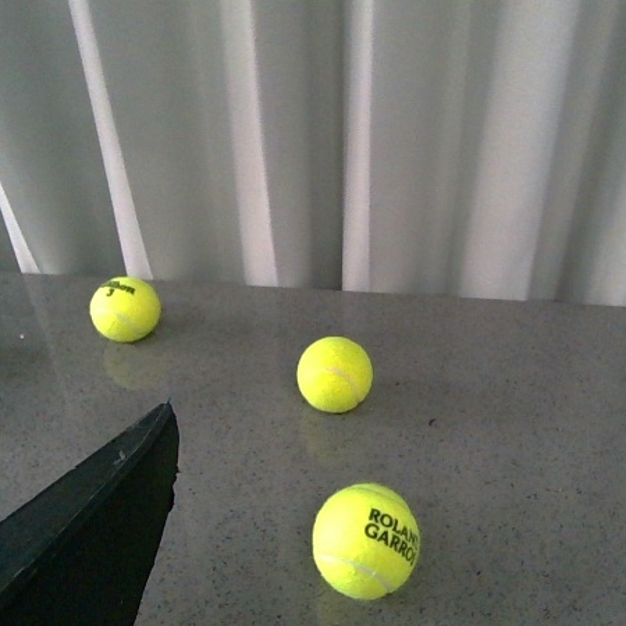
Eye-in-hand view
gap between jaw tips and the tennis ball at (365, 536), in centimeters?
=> 25.1
